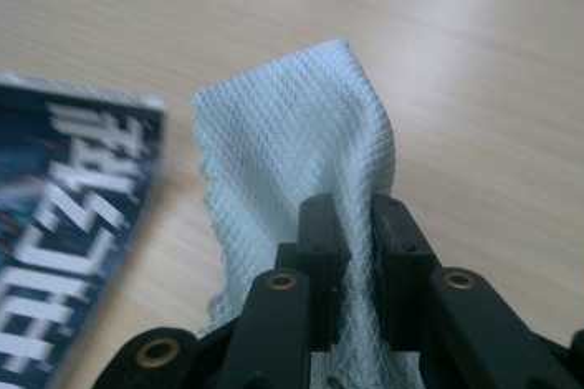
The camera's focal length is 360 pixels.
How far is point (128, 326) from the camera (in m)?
0.168
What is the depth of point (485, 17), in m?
0.309
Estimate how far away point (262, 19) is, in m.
0.301
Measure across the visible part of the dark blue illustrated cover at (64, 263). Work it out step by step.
Physical size ≈ 12.8 cm
Edge pixels: (64, 85), (64, 360)
Size in pixels = 360 − 85 = 275 px
